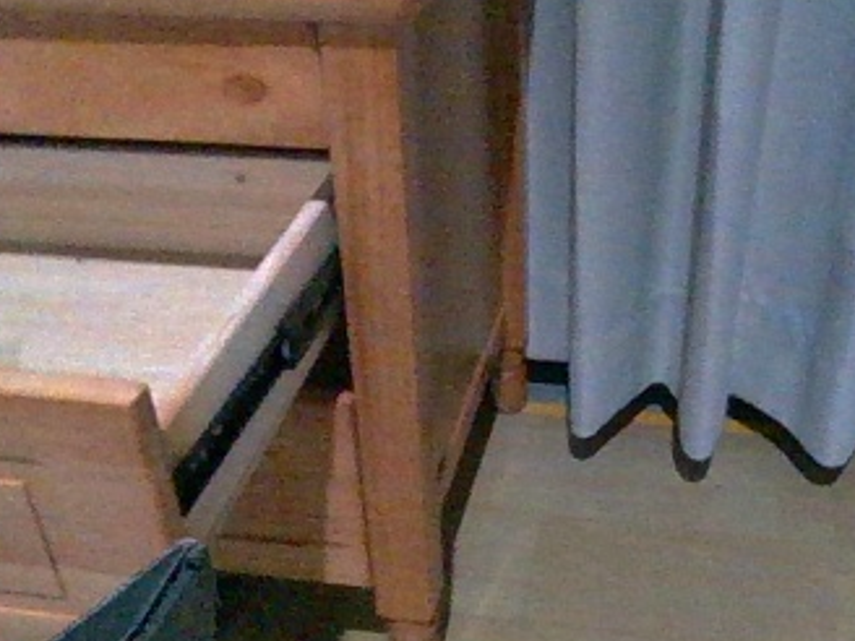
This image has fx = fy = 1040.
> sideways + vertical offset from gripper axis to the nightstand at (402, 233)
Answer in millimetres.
left by 82 mm, then down by 144 mm
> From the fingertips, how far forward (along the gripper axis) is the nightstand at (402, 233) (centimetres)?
40.9 cm
